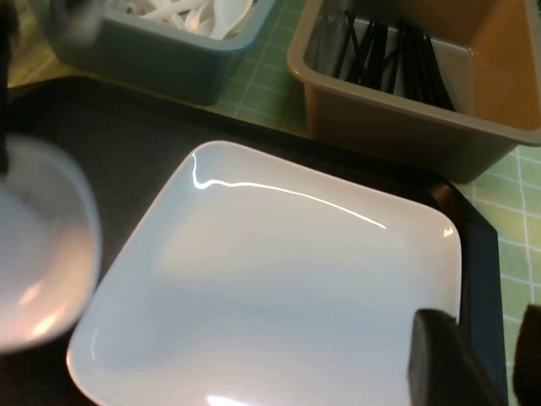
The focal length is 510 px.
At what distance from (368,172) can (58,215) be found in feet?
0.87

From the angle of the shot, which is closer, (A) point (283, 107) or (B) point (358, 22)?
(A) point (283, 107)

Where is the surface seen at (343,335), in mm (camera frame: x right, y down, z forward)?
(52, 94, 358)

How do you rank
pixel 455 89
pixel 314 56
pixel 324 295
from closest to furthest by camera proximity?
pixel 324 295 < pixel 314 56 < pixel 455 89

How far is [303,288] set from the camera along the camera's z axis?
38.0 centimetres

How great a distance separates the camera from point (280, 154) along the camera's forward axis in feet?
1.54

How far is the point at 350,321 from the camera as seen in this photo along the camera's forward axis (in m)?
0.36

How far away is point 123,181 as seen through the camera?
433mm

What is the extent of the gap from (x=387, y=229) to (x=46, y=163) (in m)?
0.26

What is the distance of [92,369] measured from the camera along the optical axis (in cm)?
31.6

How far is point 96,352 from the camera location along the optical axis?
1.070 ft

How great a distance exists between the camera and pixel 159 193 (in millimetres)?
429

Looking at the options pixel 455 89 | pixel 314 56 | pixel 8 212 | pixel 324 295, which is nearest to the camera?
pixel 8 212

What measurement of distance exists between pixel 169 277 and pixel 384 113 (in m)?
0.21

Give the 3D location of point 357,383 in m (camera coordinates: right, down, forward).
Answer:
(0.058, 0.120, 0.335)

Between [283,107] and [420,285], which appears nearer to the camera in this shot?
[420,285]

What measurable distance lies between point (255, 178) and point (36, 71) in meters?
0.25

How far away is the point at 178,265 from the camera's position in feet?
1.25

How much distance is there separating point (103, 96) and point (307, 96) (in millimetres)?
194

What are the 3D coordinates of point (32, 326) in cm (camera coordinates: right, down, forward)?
(-13.2, 6.9, 29.4)

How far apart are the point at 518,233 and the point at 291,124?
235 mm

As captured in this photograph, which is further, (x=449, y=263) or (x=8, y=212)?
(x=449, y=263)

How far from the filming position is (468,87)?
0.58 meters
